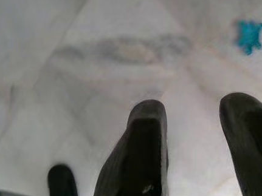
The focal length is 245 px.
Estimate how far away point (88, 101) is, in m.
0.660
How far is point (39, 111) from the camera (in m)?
0.662
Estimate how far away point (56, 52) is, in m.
0.675
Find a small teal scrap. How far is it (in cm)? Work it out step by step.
Pixel: (249, 34)
Opposite edges: (249, 54), (251, 20)
Apparent size = sqrt((251 - 249)^2 + (54 - 20)^2) = 34 px
Physical size: about 9.1 cm
Distance = focal length * physical size / apparent size = 245 * 9.1 / 34 = 65.6 cm
